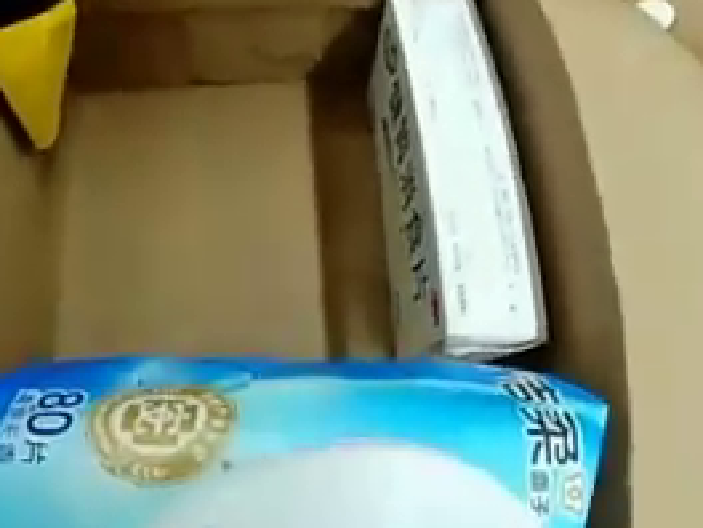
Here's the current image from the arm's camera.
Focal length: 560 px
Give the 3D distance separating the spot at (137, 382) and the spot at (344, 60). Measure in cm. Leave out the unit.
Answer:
17.2
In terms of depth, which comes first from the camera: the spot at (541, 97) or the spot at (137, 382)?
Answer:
spot at (137, 382)
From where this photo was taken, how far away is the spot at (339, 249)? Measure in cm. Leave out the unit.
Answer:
20.6
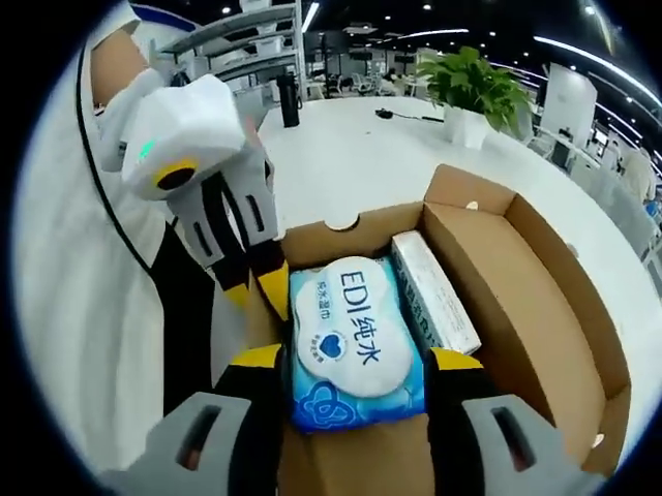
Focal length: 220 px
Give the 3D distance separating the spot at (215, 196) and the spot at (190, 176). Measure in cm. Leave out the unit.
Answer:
5.2
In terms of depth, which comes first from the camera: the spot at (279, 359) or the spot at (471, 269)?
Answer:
spot at (279, 359)
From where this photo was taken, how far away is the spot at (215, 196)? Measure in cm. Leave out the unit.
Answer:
13.9
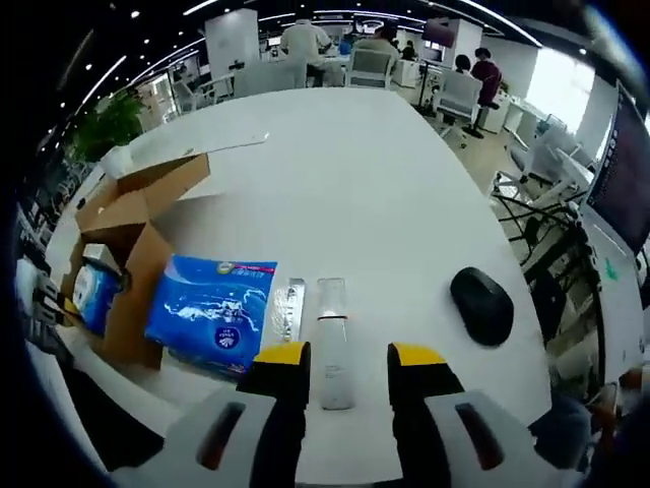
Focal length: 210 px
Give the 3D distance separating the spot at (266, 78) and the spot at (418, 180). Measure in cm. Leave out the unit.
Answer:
118.3
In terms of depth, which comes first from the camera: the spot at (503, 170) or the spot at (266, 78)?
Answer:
spot at (266, 78)
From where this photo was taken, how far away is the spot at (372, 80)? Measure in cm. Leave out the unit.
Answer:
177.8
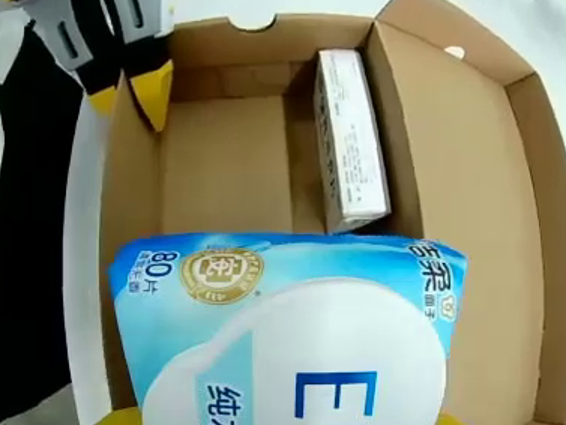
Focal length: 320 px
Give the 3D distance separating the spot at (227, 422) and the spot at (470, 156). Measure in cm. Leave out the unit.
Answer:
19.3
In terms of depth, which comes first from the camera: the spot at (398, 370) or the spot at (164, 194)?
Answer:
spot at (398, 370)
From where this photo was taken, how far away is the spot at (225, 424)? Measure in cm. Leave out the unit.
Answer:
5.9
